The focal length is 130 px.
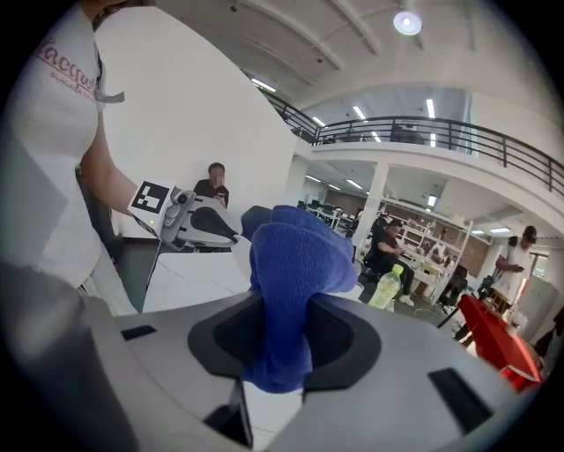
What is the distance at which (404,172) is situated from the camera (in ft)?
8.442

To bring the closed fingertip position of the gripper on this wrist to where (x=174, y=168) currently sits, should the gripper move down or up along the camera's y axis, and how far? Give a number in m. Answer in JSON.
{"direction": "up", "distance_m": 0.755}

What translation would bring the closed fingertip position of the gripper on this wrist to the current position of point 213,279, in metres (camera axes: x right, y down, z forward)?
(-0.236, 0.128, 0.297)

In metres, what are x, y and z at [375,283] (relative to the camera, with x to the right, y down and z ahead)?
(1.512, 0.962, 1.871)

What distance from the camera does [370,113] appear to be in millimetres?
4001

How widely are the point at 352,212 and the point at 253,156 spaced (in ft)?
21.372

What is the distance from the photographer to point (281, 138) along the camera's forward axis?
1.947m

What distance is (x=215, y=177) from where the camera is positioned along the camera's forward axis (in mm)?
1432

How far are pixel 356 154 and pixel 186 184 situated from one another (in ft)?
11.852

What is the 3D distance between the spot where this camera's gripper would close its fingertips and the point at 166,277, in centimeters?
44.2

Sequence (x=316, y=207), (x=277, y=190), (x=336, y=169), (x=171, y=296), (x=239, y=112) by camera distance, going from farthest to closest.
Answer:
(x=316, y=207)
(x=336, y=169)
(x=277, y=190)
(x=239, y=112)
(x=171, y=296)

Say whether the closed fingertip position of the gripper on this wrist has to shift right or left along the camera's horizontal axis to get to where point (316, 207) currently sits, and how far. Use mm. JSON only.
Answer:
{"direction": "right", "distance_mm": 1786}

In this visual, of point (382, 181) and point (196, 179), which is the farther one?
point (382, 181)

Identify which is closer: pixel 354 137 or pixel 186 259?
pixel 186 259

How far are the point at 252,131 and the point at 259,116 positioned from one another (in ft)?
0.892

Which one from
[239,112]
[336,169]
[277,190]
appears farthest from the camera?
[336,169]

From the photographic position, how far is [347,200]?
7.095 meters

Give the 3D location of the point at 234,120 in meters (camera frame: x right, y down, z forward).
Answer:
(-0.681, -1.427, 1.458)

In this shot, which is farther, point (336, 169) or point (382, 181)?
point (336, 169)

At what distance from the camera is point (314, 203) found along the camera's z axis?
7.391m

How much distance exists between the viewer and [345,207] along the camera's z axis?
23.488 feet

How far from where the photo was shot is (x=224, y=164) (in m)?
1.612

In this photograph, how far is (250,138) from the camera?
5.503 feet

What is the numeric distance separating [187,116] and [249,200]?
1.431 meters

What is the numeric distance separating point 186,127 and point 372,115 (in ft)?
21.923

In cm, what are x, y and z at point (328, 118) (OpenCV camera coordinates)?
(219.5, -548.4, 554.1)

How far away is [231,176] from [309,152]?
331.0 centimetres
